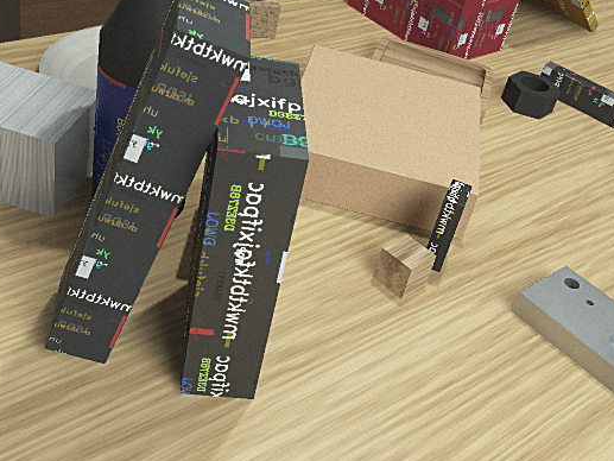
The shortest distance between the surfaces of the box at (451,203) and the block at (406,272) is 1 centimetre.
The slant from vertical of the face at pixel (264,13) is 0 deg.
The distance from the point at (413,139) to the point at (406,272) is 12 centimetres.
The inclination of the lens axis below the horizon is 37 deg.
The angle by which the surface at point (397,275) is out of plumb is 0 deg.
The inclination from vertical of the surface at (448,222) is 0 deg.
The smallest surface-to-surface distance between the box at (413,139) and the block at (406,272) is 4 centimetres.
